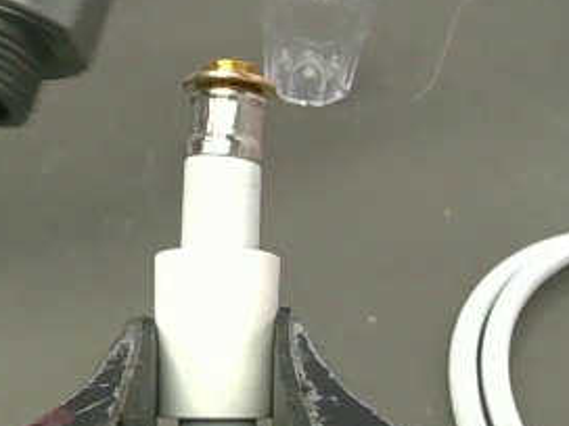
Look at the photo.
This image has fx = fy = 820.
What distance separates point <385, 343> from the camera? Reply in plain English.
In this image, the depth of point <385, 343> is roughly 44.3 centimetres.
Now find how far point <385, 343> is from point <164, 44>. Reply in plain English.
The straight-line distance between point <164, 44> and point <385, 343> is 31.9 centimetres.
From this vantage point, how far off is point <26, 266>? Reply in plain English.
Seen from the camera, point <26, 266> lies at a depth of 45.9 centimetres.
Please report the distance between the lens and point <436, 262>. Reply in plain English.
The distance from the camera to point <436, 262> is 49.1 centimetres.
From the camera, how far is point <475, 376>? Reply in plain English.
Point <475, 376> has a depth from the camera of 41.7 centimetres.
